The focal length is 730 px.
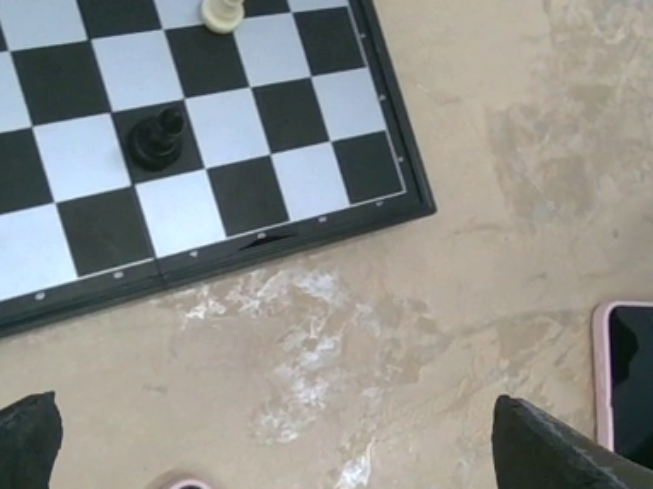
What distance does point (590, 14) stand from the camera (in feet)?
1.683

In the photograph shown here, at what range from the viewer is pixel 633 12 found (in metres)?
0.532

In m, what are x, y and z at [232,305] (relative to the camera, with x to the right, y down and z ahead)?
(-0.048, 0.032, 0.374)

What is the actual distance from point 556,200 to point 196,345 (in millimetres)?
252

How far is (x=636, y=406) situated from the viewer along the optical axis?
18.17 inches

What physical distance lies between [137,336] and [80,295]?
0.039 metres

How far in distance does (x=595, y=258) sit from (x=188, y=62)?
287 millimetres

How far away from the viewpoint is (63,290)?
32.2 centimetres

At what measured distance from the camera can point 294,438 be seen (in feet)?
1.230

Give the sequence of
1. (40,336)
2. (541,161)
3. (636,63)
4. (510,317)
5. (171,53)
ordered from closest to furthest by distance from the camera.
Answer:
1. (40,336)
2. (171,53)
3. (510,317)
4. (541,161)
5. (636,63)

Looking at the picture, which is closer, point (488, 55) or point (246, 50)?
point (246, 50)

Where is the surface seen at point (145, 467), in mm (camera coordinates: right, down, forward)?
(-86, 107, 342)

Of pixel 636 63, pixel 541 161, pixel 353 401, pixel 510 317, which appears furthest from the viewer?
pixel 636 63

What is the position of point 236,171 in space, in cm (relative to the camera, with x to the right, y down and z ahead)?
(-4.5, -3.6, 36.4)

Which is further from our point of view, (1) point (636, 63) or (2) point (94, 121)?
(1) point (636, 63)

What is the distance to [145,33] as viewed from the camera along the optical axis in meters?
0.356

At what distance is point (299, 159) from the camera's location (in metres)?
0.380

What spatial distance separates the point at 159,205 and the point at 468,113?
0.682 ft

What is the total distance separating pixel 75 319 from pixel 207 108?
0.394 ft

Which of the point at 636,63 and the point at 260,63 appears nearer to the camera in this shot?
the point at 260,63

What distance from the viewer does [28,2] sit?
13.25 inches

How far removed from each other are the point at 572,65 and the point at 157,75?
0.286 metres

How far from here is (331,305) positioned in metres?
0.396
